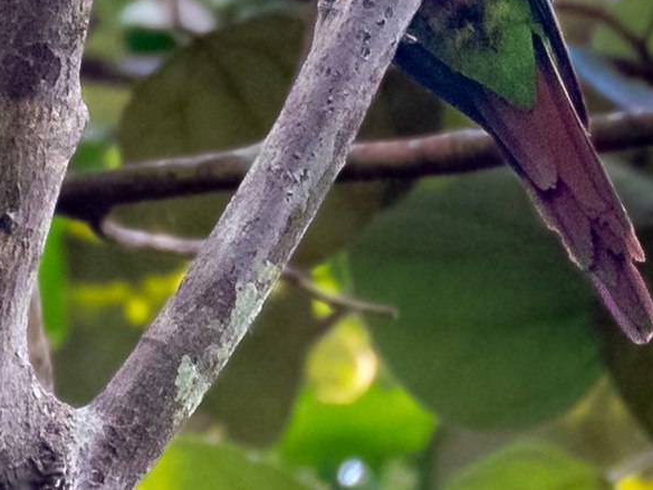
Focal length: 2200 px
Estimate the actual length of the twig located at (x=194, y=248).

91 mm

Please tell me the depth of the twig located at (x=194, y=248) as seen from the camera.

616 mm

